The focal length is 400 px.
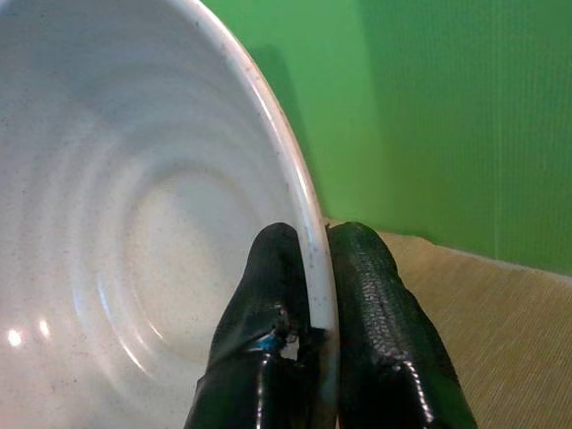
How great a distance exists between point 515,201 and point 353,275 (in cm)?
24.6

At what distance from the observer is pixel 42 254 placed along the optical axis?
0.497ft

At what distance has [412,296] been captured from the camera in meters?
0.07

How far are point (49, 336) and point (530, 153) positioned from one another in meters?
0.27

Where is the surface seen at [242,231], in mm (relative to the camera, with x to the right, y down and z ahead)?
(-13, 5, 120)

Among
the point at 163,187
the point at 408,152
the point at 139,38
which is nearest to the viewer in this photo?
the point at 139,38

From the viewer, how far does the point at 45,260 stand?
152 mm

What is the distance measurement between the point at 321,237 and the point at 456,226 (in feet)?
0.91

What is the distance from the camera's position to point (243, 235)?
0.12m

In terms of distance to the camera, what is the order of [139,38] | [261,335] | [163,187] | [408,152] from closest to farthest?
1. [261,335]
2. [139,38]
3. [163,187]
4. [408,152]

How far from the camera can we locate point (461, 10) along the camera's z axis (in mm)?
222

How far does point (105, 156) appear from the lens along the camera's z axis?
140mm

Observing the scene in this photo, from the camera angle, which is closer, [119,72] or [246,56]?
[246,56]

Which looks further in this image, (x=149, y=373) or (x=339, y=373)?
(x=149, y=373)

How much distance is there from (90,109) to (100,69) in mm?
17

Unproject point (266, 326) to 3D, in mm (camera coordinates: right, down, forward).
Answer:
(-3, 17, 62)

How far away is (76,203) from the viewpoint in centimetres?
14.7

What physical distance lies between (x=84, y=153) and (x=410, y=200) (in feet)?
0.83

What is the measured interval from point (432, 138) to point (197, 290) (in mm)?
212

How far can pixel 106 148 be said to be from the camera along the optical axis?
0.14 m

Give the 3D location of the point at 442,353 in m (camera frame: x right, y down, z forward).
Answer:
(0.025, 0.022, 0.063)

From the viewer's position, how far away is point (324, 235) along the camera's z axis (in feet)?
0.22
